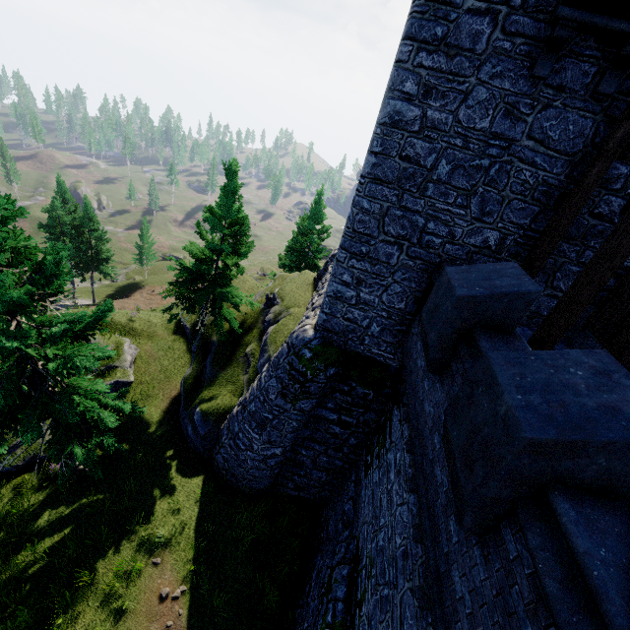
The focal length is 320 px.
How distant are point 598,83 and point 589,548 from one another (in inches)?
330

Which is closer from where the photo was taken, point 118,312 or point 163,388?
point 163,388

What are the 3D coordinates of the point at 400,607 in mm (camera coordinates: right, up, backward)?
(1687, -5803, -6242)

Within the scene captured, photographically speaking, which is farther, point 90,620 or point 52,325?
point 90,620

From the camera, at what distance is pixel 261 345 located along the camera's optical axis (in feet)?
51.5

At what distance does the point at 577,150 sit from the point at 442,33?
387 centimetres

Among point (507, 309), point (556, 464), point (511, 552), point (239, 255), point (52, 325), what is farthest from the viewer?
point (239, 255)

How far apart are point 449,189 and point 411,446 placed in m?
6.46

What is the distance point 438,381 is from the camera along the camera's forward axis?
21.2 feet

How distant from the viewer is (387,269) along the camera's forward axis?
30.6 ft

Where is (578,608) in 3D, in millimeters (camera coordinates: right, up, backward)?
(2140, -2389, -2561)

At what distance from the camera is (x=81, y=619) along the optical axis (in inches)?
360

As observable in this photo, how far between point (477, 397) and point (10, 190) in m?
112

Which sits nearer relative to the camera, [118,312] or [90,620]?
[90,620]

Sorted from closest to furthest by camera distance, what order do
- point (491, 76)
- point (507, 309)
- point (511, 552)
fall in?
point (511, 552) < point (507, 309) < point (491, 76)

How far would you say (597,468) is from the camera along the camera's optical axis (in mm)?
2994

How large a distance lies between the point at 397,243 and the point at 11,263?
34.8ft

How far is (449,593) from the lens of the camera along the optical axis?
13.6 ft

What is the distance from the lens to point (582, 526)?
2850 mm

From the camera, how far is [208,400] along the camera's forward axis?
15.3m

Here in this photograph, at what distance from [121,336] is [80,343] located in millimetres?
12373

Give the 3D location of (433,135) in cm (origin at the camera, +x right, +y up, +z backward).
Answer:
(283, 428, -751)

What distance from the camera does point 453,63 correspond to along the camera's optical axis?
22.4 feet
